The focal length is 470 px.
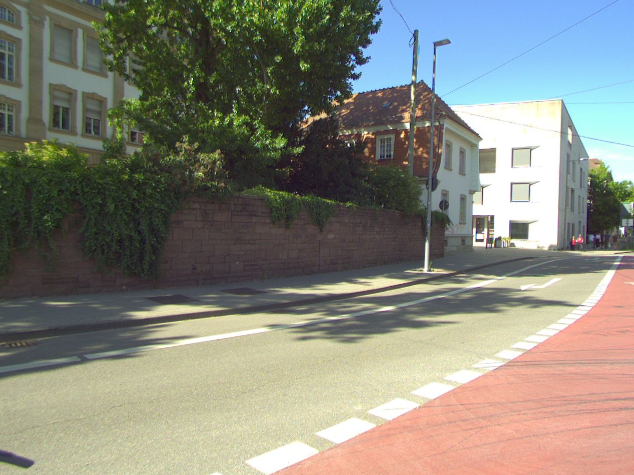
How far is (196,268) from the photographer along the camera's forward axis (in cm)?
1188

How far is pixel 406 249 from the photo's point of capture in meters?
22.5

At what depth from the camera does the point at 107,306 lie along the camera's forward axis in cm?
859

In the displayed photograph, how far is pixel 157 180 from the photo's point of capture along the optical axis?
10843 millimetres

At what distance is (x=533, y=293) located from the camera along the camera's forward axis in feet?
41.8

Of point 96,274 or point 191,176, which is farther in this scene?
point 191,176

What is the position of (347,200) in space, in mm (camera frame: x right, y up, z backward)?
(1299, 1526, -20302)

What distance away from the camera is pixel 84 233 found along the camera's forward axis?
974 cm

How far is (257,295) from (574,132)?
51841 millimetres

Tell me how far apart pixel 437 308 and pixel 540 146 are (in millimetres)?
41635

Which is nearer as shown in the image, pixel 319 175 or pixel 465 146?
pixel 319 175

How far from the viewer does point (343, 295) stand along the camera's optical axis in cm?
1203

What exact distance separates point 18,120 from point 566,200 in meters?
46.8

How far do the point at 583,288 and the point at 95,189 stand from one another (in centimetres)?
1320

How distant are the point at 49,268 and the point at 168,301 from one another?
8.42 feet

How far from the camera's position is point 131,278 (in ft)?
34.8

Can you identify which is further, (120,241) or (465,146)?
(465,146)

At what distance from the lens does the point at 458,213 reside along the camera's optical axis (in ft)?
104

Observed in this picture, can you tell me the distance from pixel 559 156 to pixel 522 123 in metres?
4.64

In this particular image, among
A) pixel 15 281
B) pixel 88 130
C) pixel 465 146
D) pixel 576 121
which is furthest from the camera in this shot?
pixel 576 121

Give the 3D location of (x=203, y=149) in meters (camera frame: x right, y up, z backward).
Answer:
(-3.55, 2.64, -14.51)

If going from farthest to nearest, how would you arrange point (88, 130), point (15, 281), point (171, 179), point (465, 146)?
point (88, 130), point (465, 146), point (171, 179), point (15, 281)

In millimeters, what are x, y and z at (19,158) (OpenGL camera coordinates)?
(-6115, 1571, -9300)
